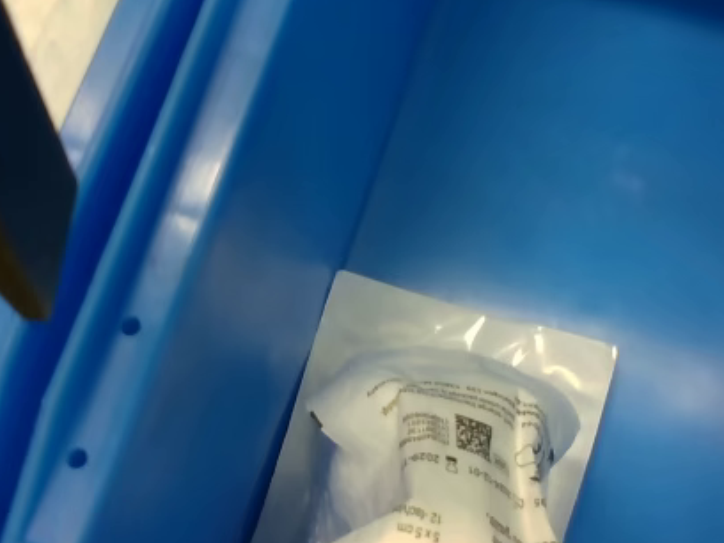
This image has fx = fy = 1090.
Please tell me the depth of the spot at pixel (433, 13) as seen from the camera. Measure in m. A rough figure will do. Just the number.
0.30

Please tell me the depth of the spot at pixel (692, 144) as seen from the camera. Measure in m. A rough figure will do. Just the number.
0.28

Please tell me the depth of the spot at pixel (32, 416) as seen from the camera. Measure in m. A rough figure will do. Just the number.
0.16

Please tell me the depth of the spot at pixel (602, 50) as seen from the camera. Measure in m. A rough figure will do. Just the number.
0.29

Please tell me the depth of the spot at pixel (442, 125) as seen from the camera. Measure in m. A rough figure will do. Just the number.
0.29

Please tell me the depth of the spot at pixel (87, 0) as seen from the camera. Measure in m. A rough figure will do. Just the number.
0.30

